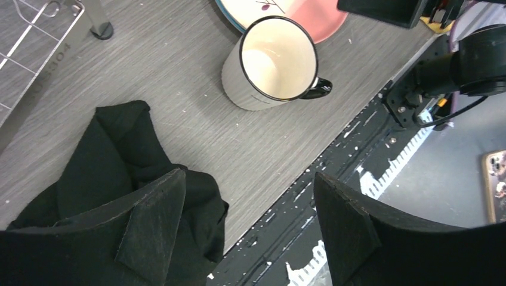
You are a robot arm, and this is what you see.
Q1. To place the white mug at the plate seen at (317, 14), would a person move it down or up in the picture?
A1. up

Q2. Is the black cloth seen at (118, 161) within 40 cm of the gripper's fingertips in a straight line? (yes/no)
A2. yes

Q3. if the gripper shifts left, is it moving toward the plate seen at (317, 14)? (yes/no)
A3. no

